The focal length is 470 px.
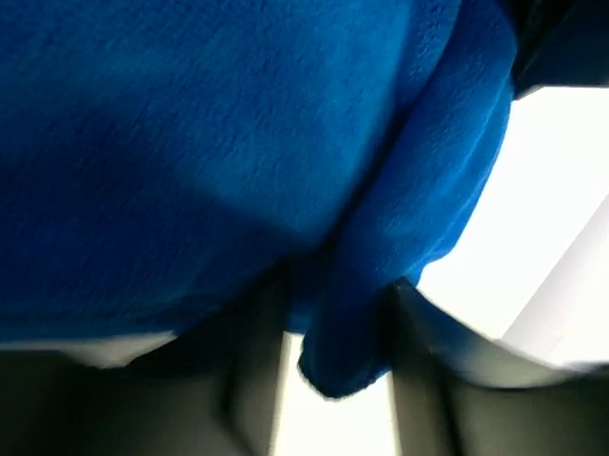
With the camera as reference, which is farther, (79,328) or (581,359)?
(581,359)

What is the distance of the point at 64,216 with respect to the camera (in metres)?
0.079

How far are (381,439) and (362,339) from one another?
28.2cm

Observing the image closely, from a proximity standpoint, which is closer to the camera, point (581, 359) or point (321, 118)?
point (321, 118)

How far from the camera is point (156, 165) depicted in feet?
0.273

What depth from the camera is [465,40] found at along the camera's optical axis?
121 millimetres

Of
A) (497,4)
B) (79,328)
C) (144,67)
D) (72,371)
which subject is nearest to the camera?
(72,371)

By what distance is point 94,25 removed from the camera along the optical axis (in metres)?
0.067

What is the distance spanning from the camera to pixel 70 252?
83mm

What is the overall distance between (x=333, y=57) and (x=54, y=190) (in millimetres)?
58

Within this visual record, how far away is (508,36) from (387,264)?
0.071m

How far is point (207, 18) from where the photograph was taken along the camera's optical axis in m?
0.076

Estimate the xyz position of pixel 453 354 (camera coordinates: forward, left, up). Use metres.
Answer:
(0.078, -0.025, -0.021)

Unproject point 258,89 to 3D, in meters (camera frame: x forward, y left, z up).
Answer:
(0.087, 0.008, 0.026)

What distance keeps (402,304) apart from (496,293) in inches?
11.90

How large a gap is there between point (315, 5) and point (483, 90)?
0.191 feet

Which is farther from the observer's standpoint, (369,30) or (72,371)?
(369,30)

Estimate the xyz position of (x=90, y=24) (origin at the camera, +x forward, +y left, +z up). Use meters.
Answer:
(0.067, 0.030, 0.028)

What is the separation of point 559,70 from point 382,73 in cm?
4.9

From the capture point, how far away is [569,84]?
0.383ft

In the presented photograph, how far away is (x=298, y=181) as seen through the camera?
108 millimetres

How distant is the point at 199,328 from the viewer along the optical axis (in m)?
0.095

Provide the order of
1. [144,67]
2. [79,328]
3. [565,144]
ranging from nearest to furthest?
[144,67], [79,328], [565,144]
